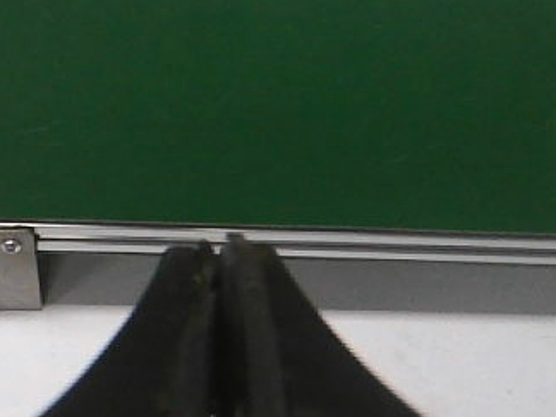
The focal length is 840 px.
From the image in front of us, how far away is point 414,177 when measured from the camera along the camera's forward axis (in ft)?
1.156

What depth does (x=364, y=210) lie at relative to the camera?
13.39 inches

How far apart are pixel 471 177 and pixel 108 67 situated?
160 mm

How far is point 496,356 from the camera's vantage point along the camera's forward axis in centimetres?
39.5

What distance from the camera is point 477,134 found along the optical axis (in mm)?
370

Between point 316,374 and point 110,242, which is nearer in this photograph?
point 316,374

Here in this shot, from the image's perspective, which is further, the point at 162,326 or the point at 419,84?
the point at 419,84

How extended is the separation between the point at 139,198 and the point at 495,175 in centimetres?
14.8

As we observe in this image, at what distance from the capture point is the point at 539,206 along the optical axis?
355mm

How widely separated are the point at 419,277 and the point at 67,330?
16.4 cm

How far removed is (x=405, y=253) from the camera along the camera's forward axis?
1.139 feet

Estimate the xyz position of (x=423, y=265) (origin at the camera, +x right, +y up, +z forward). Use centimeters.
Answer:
(6.9, -2.6, 41.4)

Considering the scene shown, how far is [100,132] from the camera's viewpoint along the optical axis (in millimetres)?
338

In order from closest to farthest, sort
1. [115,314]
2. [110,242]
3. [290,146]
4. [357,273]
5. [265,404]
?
[265,404] < [110,242] < [290,146] < [115,314] < [357,273]

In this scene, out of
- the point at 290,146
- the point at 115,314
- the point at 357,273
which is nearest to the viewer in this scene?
the point at 290,146

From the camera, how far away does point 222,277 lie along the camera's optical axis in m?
0.115

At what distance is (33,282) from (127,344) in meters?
0.267

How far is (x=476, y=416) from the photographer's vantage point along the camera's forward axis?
1.242 feet

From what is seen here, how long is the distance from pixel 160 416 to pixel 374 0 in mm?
351

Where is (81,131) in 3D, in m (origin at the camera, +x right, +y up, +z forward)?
(-0.080, 0.031, 0.337)

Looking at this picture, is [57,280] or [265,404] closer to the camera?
[265,404]

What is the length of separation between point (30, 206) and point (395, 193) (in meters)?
0.145

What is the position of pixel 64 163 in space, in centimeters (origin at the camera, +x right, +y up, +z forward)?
(-8.4, 1.7, 32.8)
